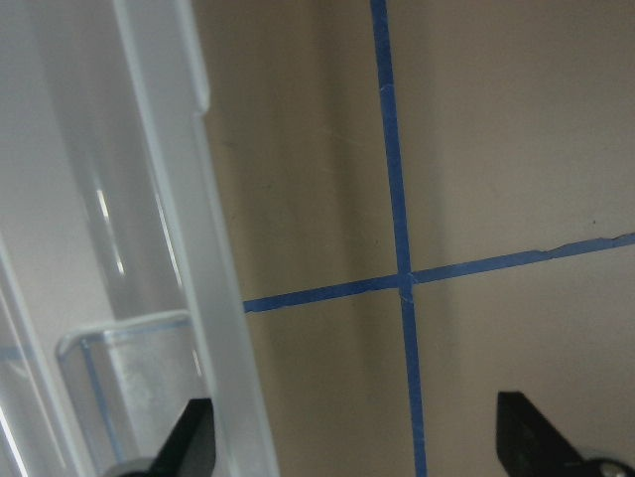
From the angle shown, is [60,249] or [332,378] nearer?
[60,249]

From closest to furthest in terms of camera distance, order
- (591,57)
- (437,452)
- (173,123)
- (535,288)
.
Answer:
(173,123) < (591,57) < (535,288) < (437,452)

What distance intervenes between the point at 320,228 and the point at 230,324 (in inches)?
3.75

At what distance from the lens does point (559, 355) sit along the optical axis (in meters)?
0.375

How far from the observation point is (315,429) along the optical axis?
36.4 cm

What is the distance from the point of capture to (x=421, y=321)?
35.2 centimetres

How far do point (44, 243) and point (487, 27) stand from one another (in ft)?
1.060

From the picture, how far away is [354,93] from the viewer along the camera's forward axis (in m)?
0.302

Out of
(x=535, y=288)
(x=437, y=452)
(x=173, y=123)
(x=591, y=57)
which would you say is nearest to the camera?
(x=173, y=123)

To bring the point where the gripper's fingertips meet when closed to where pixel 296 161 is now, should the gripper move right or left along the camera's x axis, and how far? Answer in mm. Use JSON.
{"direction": "left", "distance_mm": 27}

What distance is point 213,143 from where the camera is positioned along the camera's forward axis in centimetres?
29.9

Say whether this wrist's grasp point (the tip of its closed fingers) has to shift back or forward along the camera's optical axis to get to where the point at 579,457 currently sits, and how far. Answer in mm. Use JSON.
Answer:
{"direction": "back", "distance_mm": 48}

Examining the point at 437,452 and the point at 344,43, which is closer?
the point at 344,43

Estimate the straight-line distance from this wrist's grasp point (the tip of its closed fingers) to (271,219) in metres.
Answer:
0.178

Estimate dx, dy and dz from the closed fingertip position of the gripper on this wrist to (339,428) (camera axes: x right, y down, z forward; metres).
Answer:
(0.004, 0.093, 0.207)

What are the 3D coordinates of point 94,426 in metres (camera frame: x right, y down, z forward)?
(-0.166, 0.139, 0.339)

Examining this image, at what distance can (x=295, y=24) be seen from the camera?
287 millimetres

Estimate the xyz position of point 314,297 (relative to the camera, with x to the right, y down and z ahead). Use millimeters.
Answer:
(-4, 43, 336)

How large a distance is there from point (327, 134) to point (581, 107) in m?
0.182

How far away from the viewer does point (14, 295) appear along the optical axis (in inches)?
12.10

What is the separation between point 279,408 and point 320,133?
0.685 feet

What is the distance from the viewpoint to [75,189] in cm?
29.5

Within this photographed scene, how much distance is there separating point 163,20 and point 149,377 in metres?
0.240

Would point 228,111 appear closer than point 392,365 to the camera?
Yes

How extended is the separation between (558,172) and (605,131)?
4.4 cm

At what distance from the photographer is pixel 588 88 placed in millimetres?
321

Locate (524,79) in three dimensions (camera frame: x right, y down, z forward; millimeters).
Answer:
(140, -108, 314)
